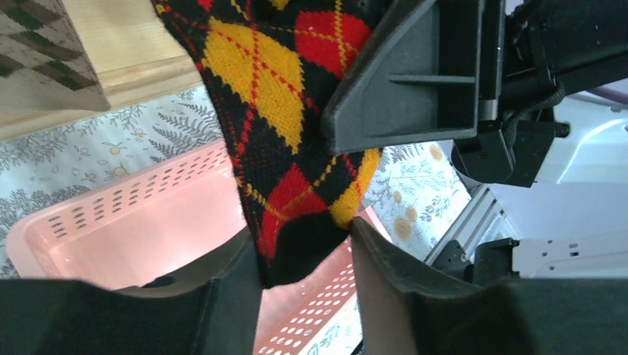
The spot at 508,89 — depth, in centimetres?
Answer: 21.5 centimetres.
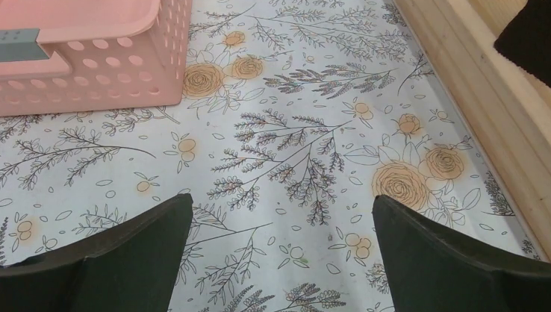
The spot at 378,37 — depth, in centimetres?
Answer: 29.5 centimetres.
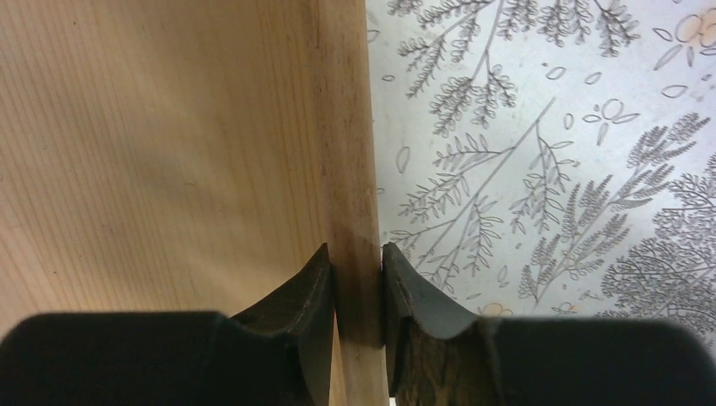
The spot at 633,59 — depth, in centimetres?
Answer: 14.2 centimetres.
